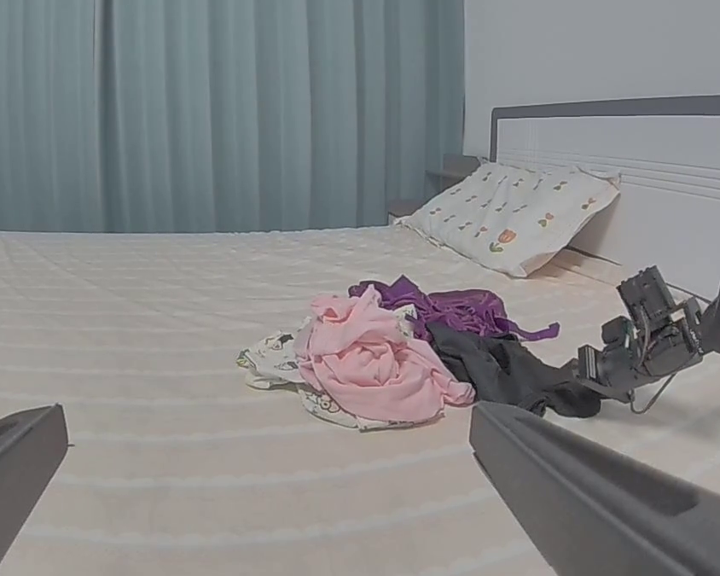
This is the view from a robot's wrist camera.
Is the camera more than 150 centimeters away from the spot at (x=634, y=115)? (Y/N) N
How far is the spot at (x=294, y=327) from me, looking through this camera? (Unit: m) 0.826 meters
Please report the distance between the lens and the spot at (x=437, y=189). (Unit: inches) 80.0 inches
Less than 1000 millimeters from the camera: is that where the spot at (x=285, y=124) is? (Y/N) N
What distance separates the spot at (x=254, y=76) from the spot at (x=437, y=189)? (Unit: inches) 38.1 inches
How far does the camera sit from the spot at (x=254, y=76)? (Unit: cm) 164.6 centimeters
